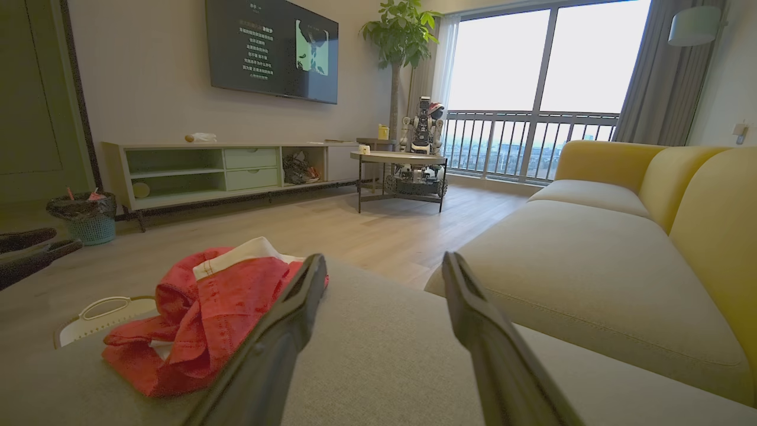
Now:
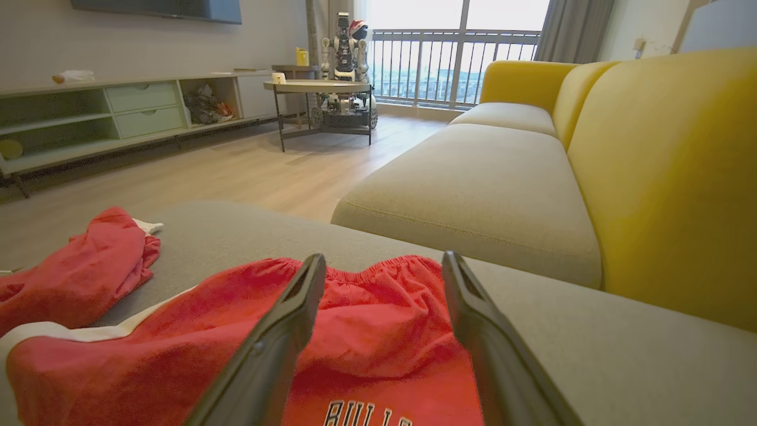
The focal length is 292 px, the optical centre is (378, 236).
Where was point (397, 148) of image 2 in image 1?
[467, 217]
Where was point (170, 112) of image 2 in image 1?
[269, 171]
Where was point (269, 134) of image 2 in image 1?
[347, 195]
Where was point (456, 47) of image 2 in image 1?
[528, 127]
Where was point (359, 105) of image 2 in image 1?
[430, 175]
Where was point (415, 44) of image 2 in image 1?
[487, 123]
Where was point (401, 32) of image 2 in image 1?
[474, 112]
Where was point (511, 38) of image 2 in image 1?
[588, 120]
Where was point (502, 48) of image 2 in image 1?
[578, 128]
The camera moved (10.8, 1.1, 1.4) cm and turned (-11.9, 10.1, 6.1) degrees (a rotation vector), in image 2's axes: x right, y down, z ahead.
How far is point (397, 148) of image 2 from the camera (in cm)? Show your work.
In image 1: (467, 217)
Lens distortion: small
With the camera's turn undone = (467, 217) rotated by (11.9, -10.1, -6.1) degrees = (410, 149)
Shift in x = 410 − 397 = 13 px
Pixels from centre = 410 − 378 = 32 px
Depth = (focal length × move right − pixels from centre × move ahead) ÷ shift = (292 × 10.8 − 32 × 1.4) ÷ 13 = (3153.6 − 44.8) ÷ 13 = 3108.8 ÷ 13 = 239.1 cm
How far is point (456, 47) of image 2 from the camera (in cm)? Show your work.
In image 1: (528, 127)
Lens distortion: small
With the camera's turn undone = (528, 127) rotated by (11.9, -10.1, -6.1) degrees = (464, 48)
Shift in x = 464 − 456 = 8 px, too small to triangulate
Depth ≈ 341.2 cm
